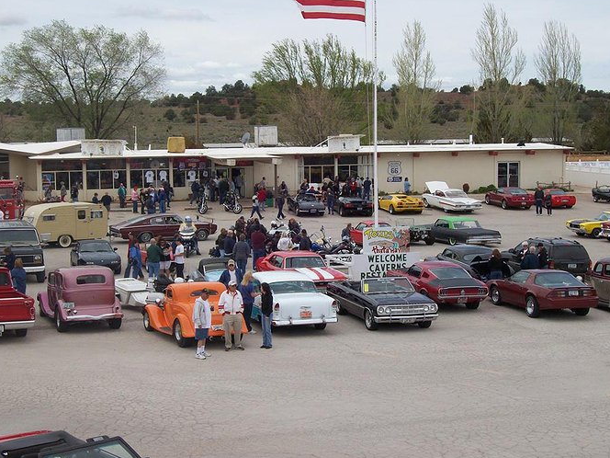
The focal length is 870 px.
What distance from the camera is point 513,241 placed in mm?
35498

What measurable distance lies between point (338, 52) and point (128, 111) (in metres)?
19.6

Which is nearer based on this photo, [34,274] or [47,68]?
[34,274]

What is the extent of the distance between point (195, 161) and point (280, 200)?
35.1 feet

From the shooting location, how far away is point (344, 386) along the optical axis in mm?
14886

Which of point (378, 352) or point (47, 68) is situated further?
point (47, 68)

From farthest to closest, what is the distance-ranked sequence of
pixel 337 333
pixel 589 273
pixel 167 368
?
pixel 589 273
pixel 337 333
pixel 167 368

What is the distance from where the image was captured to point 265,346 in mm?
17865

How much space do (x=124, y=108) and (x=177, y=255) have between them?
166 feet

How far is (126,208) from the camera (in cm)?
4728

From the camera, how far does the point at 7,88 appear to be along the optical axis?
68.2 metres

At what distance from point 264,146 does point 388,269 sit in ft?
129

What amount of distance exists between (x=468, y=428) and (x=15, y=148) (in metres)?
40.3

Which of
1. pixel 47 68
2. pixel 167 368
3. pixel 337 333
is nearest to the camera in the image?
pixel 167 368

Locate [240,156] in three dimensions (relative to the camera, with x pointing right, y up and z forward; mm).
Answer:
(-3620, 4031, 48632)

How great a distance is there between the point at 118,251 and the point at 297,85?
48783mm

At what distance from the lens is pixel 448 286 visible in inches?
864

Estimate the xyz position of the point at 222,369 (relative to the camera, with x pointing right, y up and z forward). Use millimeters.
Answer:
(-1516, -2582, 16050)

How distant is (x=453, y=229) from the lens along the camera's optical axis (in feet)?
115

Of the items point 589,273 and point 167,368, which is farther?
point 589,273

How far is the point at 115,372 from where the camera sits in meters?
15.7

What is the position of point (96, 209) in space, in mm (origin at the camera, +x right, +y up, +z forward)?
(-8119, 771, 33941)

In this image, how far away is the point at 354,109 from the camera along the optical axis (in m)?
79.7
